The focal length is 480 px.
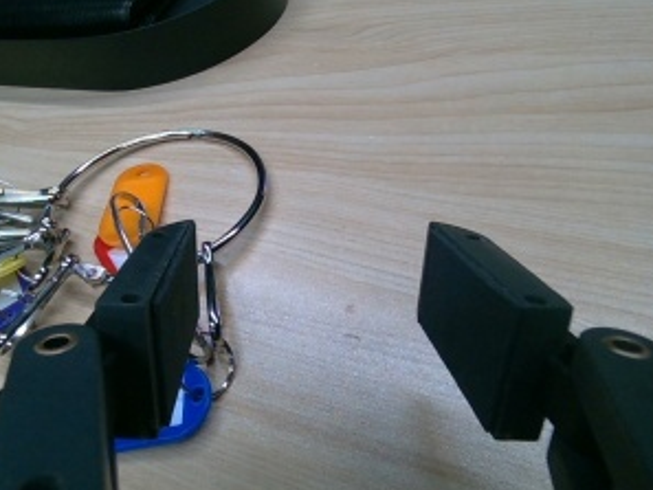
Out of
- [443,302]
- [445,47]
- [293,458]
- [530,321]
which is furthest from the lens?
[445,47]

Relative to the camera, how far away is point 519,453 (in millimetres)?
115

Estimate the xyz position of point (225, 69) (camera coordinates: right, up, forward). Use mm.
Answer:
(-52, 89, 238)

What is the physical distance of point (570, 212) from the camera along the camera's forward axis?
0.157 m

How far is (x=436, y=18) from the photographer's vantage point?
0.786 ft

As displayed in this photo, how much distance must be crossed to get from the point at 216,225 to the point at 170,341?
98 millimetres

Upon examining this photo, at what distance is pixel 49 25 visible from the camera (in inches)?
10.70

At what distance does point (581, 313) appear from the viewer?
13.6 centimetres

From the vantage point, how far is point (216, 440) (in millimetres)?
123

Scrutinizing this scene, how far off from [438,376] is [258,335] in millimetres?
51

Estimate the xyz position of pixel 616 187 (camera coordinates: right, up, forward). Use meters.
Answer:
(0.091, 0.018, 0.161)

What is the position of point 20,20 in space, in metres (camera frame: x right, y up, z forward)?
(-0.191, 0.141, 0.277)

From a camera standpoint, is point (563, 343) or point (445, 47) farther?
point (445, 47)

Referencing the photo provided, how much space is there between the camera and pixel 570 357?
7.5 cm

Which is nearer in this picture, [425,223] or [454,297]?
[454,297]

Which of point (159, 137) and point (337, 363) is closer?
point (337, 363)

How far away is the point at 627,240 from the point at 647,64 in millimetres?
91

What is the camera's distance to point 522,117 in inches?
7.36

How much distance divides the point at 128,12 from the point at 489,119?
7.95 inches

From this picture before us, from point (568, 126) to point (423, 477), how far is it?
13.4 cm

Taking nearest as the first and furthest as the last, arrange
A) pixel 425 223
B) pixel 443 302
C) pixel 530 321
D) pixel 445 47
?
pixel 530 321
pixel 443 302
pixel 425 223
pixel 445 47

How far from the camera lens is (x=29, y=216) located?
0.171 m

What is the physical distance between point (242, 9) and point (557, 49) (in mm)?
144
